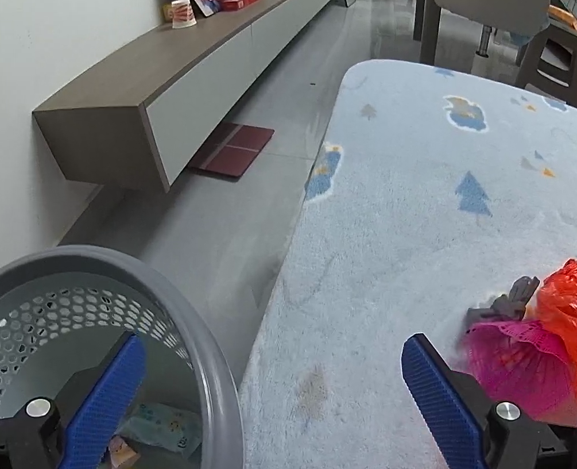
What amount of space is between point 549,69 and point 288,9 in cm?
124.1

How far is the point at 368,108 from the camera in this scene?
36.6 cm

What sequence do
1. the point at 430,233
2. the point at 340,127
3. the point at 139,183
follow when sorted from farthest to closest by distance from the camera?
1. the point at 139,183
2. the point at 340,127
3. the point at 430,233

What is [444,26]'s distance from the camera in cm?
231.8

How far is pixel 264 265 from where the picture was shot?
0.779 metres

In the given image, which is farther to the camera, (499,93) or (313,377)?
(499,93)

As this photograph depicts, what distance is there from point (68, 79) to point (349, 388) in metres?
0.853

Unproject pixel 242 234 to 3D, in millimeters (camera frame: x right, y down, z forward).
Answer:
(-110, -1, 838)

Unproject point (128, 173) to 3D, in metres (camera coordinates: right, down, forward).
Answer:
(-0.321, -0.124, 0.650)

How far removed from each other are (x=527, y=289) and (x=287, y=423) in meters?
0.173

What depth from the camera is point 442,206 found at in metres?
0.264

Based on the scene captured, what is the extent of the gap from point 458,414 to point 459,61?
2282 millimetres

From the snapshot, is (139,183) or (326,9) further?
(326,9)

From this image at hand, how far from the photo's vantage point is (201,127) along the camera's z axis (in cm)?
75.3

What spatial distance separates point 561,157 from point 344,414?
37.7cm

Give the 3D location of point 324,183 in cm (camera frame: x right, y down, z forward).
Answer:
(3.0, -4.2, 28.5)

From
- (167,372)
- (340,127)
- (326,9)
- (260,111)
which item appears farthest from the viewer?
(326,9)

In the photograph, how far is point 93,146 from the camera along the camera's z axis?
614 mm

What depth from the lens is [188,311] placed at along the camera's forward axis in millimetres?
188

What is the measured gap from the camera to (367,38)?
1.868 metres

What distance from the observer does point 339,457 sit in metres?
0.150

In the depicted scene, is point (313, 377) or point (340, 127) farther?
point (340, 127)

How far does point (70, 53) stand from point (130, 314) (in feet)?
2.386
